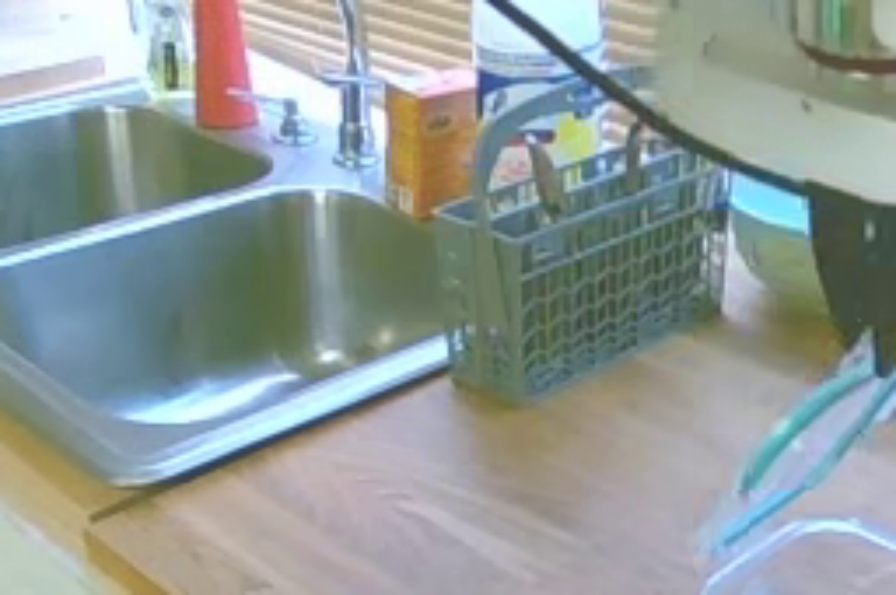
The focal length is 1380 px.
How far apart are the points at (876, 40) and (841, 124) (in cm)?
6.3
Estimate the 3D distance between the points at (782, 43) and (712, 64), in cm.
3.7
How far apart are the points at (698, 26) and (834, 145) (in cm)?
7.2
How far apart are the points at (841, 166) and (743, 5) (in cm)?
7.2
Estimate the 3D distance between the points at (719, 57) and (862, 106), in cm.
6.6
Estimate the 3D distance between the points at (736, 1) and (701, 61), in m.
0.037
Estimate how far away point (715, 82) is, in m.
0.556
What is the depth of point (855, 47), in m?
0.485
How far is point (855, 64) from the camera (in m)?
0.488
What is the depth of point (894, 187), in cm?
53.0
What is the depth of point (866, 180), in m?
0.537
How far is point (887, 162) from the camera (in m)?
0.524
